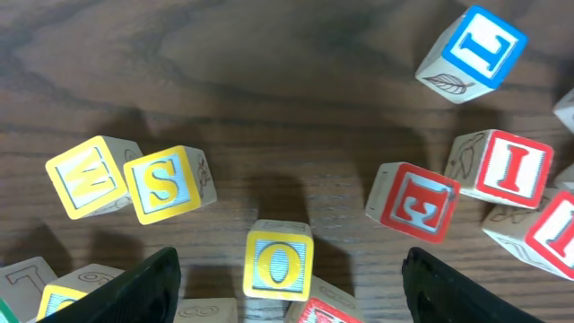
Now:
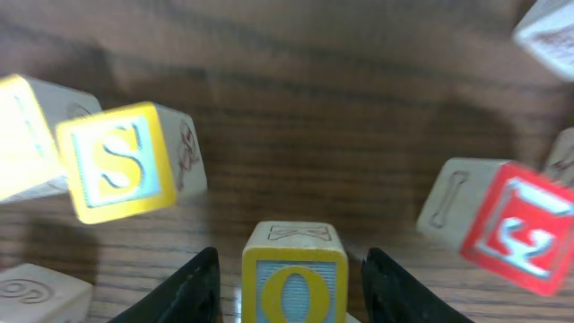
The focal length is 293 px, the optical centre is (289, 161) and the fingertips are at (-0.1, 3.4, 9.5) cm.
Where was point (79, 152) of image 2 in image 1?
[137, 179]
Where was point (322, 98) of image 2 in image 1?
[292, 130]
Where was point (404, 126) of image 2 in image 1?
[350, 144]
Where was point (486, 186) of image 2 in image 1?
[393, 178]
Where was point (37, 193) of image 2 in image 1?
[106, 210]
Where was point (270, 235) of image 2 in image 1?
[265, 226]
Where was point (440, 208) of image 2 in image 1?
[375, 197]
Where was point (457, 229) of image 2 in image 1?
[380, 208]
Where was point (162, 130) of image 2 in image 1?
[188, 161]
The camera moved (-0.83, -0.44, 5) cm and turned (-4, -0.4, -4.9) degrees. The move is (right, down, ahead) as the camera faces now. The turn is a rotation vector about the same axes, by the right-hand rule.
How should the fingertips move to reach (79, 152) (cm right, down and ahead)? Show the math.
In image 1: (137, 179)
Lens distortion: small
With the camera's turn undone = (137, 179) rotated by (4, 0.4, 4.9) degrees = (140, 146)
Parallax in x = 140 - 79 = 61 px
Pixels from centre = 140 - 289 = -149 px
Depth = (focal length * move right - pixels from centre * move ahead) / parallax = (293 * (-0.83) - (-149) * 5) / 61 = (-243.19 - (-745)) / 61 = 501.81 / 61 = 8.2 cm
Right of the camera = (x - centre x) * depth / focal length = (79 - 289) * 8.2 / 293 = -5.9 cm
Down from the camera = (y - centre y) * depth / focal length = (152 - 161) * 8.2 / 293 = -0.3 cm
Offset = (right, down, depth) - fingertips = (-5.9, -0.3, 8.2) - (-0.1, 3.4, 9.5) = (-5.8, -3.7, -1.3) cm
Is that point where the fingertips would close? no
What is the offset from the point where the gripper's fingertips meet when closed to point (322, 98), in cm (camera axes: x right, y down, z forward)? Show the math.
In image 1: (292, 130)
Lens distortion: small
With the camera's turn undone = (292, 130) rotated by (4, 0.4, 4.9) degrees = (298, 110)
Parallax in x = 298 - 322 = -24 px
Pixels from centre = 298 - 289 = 9 px
Depth = (focal length * move right - pixels from centre * move ahead) / parallax = (293 * (-0.83) - 9 * 5) / (-24) = (-243.19 - 45) / (-24) = -288.19 / (-24) = 12.0 cm
Right of the camera = (x - centre x) * depth / focal length = (322 - 289) * 12.0 / 293 = 1.4 cm
Down from the camera = (y - centre y) * depth / focal length = (98 - 161) * 12.0 / 293 = -2.6 cm
Offset = (right, down, depth) - fingertips = (1.4, -2.6, 12.0) - (-0.1, 3.4, 9.5) = (1.5, -6.0, 2.5) cm
Is that point where the fingertips would close? no
